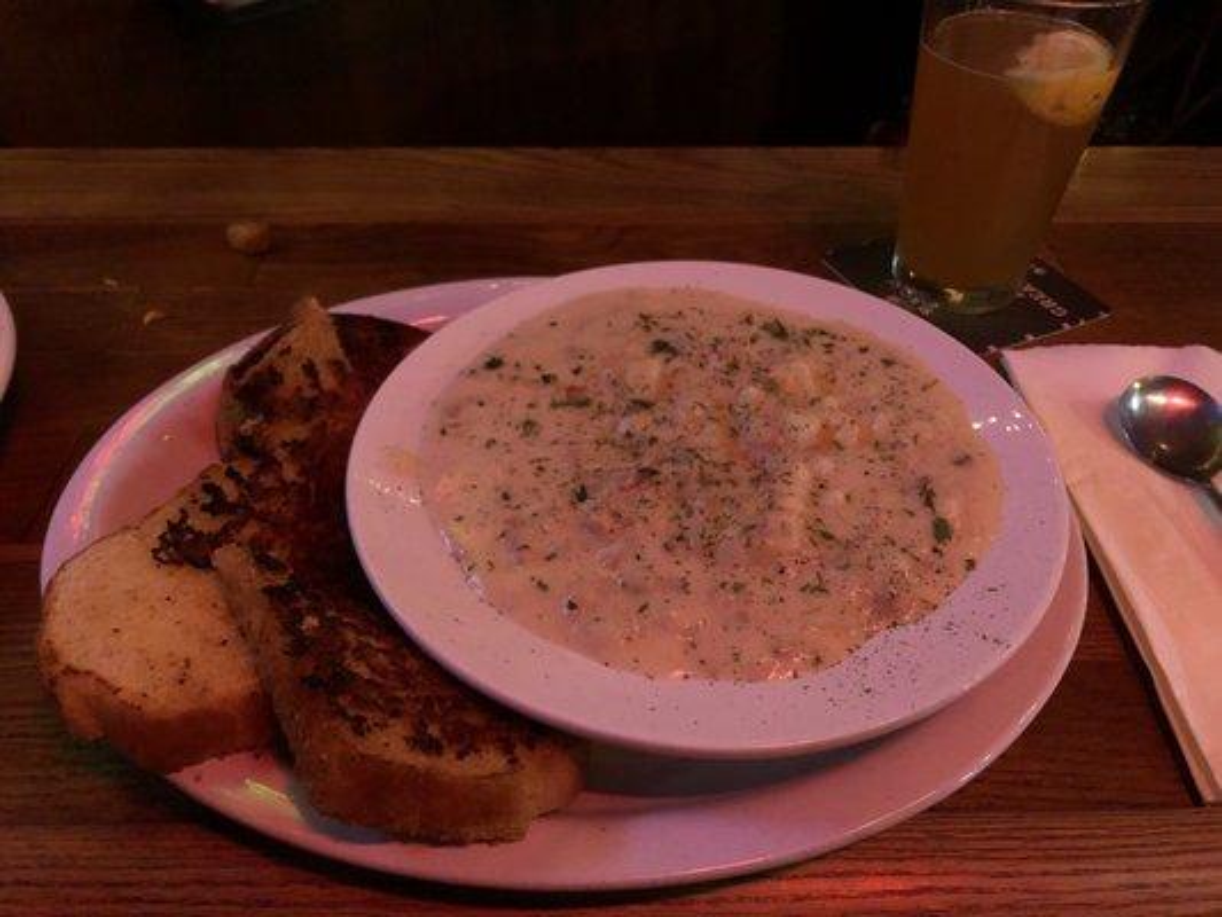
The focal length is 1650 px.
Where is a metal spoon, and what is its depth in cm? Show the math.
Position in the image: (1175, 427)
Edge pixels: (1131, 383), (1220, 503)
Size in pixels = sqrt((1220 - 1131)**2 + (503 - 383)**2) = 149 px
True size ~ 5.4 cm
Depth = focal length * true size / size in pixels = 1650 * 5.4 / 149 = 59.8 cm
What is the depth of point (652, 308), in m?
0.60
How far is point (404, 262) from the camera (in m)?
0.72
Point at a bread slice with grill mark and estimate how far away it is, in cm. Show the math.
Position in the image: (361, 656)
Edge pixels: (237, 367), (461, 840)
Size in pixels = sqrt((461 - 237)**2 + (840 - 367)**2) = 523 px
True size ~ 15.2 cm
Depth = focal length * true size / size in pixels = 1650 * 15.2 / 523 = 48.0 cm
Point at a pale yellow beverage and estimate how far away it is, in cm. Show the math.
Position in the image: (993, 147)
Edge pixels: (943, 299), (1039, 14)
Size in pixels = sqrt((1039 - 943)**2 + (299 - 14)**2) = 301 px
True size ~ 11.9 cm
Depth = focal length * true size / size in pixels = 1650 * 11.9 / 301 = 65.2 cm
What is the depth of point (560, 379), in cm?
56.8
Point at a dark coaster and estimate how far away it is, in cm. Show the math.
Position in the image: (975, 328)
Edge pixels: (824, 262), (1106, 317)
Size in pixels = sqrt((1106 - 824)**2 + (317 - 262)**2) = 287 px
True size ~ 12.2 cm
Depth = focal length * true size / size in pixels = 1650 * 12.2 / 287 = 70.1 cm
